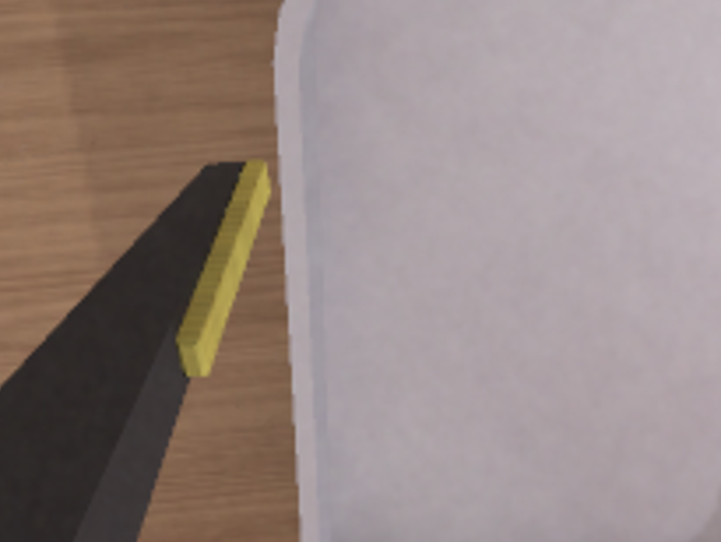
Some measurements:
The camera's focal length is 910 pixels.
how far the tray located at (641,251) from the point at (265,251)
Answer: About 119 mm.
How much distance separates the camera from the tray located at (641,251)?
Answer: About 283 mm.
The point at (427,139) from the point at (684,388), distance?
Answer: About 137 mm.
